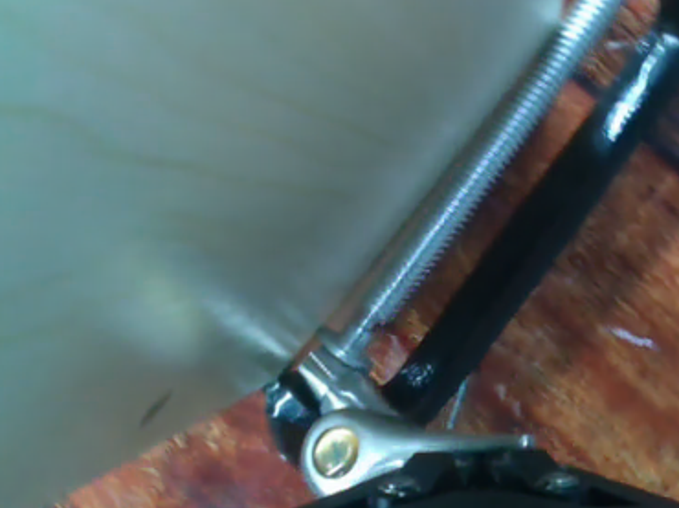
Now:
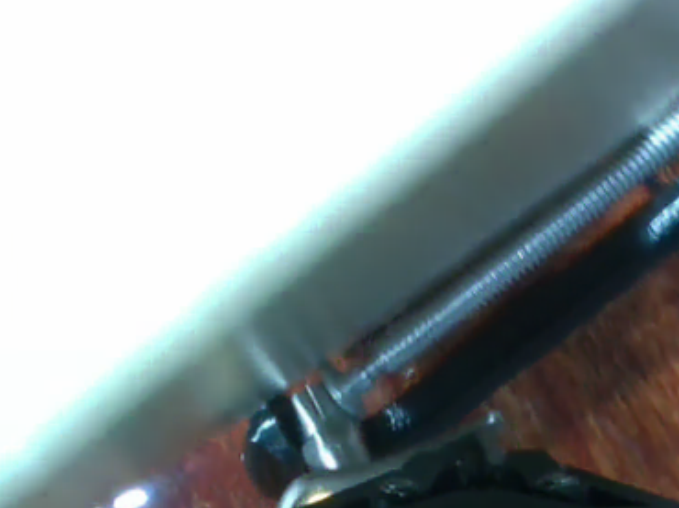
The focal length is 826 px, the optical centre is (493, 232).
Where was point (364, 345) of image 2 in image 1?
[351, 300]
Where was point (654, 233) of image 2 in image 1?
[609, 136]
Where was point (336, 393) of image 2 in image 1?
[339, 352]
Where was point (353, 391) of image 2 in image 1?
[354, 347]
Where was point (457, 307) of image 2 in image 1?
[428, 242]
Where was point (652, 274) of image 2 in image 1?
[620, 176]
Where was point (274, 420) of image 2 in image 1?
[289, 395]
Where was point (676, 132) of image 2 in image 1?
[589, 21]
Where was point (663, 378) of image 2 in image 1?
[658, 272]
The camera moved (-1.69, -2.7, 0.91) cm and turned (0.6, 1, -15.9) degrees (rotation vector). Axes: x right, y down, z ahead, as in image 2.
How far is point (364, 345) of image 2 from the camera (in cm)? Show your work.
Match in image 1: (351, 300)
Lens distortion: small
With the camera's turn undone = (351, 300) rotated by (-0.6, -1, 15.9) degrees = (322, 265)
Parallax in y = 265 - 345 = -80 px
Pixels from centre = 265 - 232 = 33 px
Depth = (focal length · move down - pixels from centre · move ahead) / parallax = (826 · (-2.7) - 33 · 0.91) / (-80) = (-2230.2 - 30.03) / (-80) = -2260.23 / (-80) = 28.3 cm
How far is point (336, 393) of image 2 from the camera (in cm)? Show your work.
Match in image 1: (339, 352)
Lens distortion: small
With the camera's turn undone = (339, 352) rotated by (-0.6, -1, 15.9) degrees = (296, 312)
Parallax in y = 312 - 393 = -81 px
Pixels from centre = 312 - 232 = 80 px
Depth = (focal length · move down - pixels from centre · move ahead) / parallax = (826 · (-2.7) - 80 · 0.91) / (-81) = (-2230.2 - 72.8) / (-81) = -2303 / (-81) = 28.4 cm
